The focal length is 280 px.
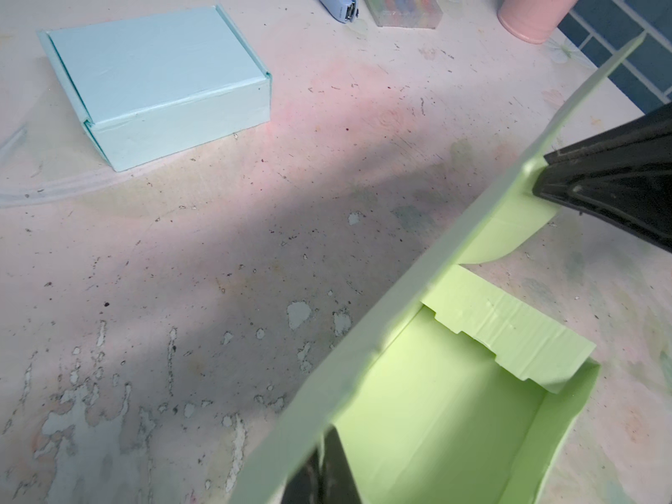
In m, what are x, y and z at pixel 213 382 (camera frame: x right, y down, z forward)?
(-0.085, 0.085, 0.184)

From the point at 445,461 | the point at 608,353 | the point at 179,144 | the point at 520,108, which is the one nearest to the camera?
the point at 445,461

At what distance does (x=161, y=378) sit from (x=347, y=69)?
36.9 centimetres

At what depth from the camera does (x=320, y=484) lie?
66 millimetres

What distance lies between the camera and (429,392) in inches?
8.16

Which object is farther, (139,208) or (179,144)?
(179,144)

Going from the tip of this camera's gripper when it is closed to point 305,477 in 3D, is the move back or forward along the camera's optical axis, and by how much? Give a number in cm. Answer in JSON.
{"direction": "back", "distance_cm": 2.3}

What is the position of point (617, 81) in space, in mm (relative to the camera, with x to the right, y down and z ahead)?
(494, -279, 563)

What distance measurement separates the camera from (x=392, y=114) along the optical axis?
351mm

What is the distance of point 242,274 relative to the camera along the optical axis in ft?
0.728

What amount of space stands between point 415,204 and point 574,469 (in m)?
0.241

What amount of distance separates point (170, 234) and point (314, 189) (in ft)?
0.431

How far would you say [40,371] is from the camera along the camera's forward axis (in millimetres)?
162

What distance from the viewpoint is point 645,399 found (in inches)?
10.44

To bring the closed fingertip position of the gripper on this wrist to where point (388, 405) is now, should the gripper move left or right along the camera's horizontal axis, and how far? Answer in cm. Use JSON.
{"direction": "right", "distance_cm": 4.4}

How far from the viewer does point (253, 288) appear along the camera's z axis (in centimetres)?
21.9

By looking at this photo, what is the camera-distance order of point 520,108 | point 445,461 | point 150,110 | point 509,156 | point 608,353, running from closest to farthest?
point 445,461 < point 150,110 < point 608,353 < point 509,156 < point 520,108

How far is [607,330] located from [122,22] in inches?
20.43

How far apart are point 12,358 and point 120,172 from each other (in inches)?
5.78

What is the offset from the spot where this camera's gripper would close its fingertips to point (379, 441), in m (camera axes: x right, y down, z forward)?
(0.036, 0.062, 0.097)

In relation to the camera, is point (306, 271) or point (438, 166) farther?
point (438, 166)

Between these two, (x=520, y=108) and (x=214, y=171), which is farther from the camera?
(x=520, y=108)

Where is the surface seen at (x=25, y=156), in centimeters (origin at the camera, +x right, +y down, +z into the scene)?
(-25.3, -7.3, 22.0)

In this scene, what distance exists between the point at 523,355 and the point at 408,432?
9.0 centimetres

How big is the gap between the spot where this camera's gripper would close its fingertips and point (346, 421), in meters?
0.111

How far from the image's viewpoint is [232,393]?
184 mm

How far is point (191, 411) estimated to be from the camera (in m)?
0.173
